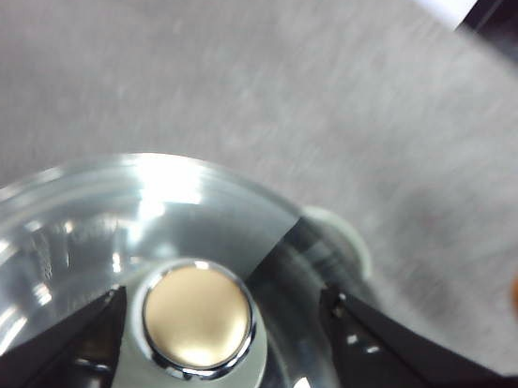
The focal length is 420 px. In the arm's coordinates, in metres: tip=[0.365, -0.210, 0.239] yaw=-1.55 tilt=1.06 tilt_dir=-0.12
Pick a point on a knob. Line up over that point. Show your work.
Knob: pixel (197, 317)
Going straight down, the gripper lands at: (206, 334)
Error right in the picture ≈ -0.004 m
Error up in the picture ≈ 0.007 m
Picture right, in the arm's axes = (cos(yaw), sin(yaw)) = (cos(-1.55), sin(-1.55)) = (0.021, -1.000)
Picture up, in the arm's axes = (-sin(yaw), cos(yaw)) = (1.000, 0.021)
Move = error right × picture right + error up × picture up = -0.004 × (0.021, -1.000) + 0.007 × (1.000, 0.021) = (0.007, 0.004) m
Goal = tip + move = (0.365, -0.210) + (0.007, 0.004) = (0.372, -0.206) m
Distance to move = √(0.007² + 0.004²) = 0.008 m
Lined up to begin with (within 0.02 m)? 0.008 < 0.02, so yes
